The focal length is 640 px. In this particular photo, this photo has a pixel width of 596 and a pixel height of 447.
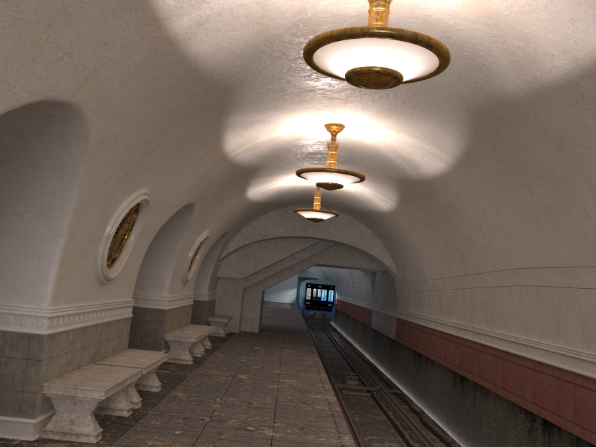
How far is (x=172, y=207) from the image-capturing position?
31.5ft

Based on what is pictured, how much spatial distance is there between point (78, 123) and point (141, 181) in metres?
2.31

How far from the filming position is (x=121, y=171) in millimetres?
6608

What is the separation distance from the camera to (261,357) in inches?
556

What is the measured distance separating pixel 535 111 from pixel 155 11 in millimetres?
3632

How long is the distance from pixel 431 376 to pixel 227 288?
25.3ft

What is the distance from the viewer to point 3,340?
5987 millimetres

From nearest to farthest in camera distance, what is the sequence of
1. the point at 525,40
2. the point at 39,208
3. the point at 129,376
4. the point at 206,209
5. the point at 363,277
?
the point at 525,40, the point at 39,208, the point at 129,376, the point at 206,209, the point at 363,277

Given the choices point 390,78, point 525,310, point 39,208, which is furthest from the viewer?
point 525,310

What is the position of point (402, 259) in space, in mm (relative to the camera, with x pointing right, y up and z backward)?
(2780, -966, -17172)

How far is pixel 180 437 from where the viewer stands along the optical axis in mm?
6568

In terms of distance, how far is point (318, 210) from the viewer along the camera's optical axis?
13.5 m

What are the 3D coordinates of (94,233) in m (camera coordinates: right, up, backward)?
(-2.20, -0.11, -6.82)

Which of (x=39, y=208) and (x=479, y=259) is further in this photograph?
(x=479, y=259)

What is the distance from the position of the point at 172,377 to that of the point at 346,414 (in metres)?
4.45

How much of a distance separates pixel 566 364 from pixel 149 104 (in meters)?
5.56

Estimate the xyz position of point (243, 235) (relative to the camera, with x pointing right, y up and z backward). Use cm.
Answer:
(-161, -35, -1868)

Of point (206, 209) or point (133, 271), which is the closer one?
point (133, 271)

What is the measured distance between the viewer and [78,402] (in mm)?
6074

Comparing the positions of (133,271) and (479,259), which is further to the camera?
(479,259)

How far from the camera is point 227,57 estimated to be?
589 cm

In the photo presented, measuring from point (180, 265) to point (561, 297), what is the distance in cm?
739

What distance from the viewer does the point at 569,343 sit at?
298 inches
